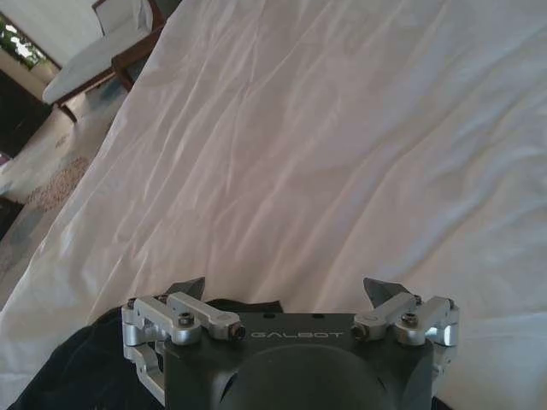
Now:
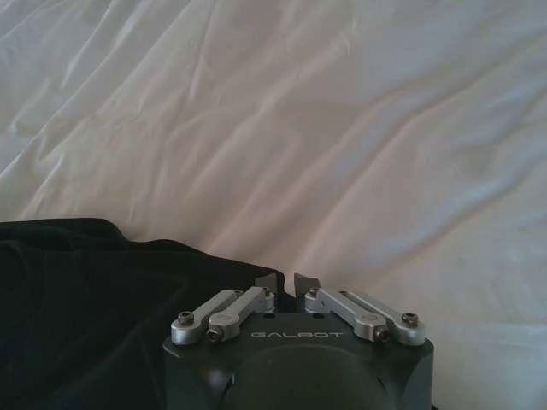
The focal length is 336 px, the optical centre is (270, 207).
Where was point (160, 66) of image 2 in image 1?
[205, 170]
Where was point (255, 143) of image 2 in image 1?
[276, 213]
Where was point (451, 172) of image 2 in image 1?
[432, 199]
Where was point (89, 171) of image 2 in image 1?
[165, 259]
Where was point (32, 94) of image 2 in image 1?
[124, 212]
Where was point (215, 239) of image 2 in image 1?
[255, 293]
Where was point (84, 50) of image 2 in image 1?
[154, 172]
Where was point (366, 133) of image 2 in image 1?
[358, 184]
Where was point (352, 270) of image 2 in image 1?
[360, 297]
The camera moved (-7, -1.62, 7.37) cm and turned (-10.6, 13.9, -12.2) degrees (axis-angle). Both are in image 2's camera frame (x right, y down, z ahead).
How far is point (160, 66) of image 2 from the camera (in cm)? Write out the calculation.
Same point in image 1: (205, 170)
Lens distortion: small
Without the rotation = (205, 170) rotated by (10.6, -13.9, 12.2) degrees = (128, 75)
Disparity in x = 128 - 160 = -32 px
Pixels from centre = 128 - 270 = -142 px
Depth = (focal length * move right - pixels from centre * move ahead) / disparity = (336 * (-7) - (-142) * 7.37) / (-32) = (-2352 - (-1046.54)) / (-32) = -1305.46 / (-32) = 40.8 cm
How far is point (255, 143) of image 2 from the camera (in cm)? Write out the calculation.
Same point in image 1: (276, 213)
Lens distortion: small
Without the rotation = (276, 213) rotated by (10.6, -13.9, 12.2) degrees = (198, 142)
Disparity in x = 198 - 255 = -57 px
Pixels from centre = 198 - 270 = -72 px
Depth = (focal length * move right - pixels from centre * move ahead) / disparity = (336 * (-7) - (-72) * 7.37) / (-57) = (-2352 - (-530.64)) / (-57) = -1821.36 / (-57) = 32.0 cm
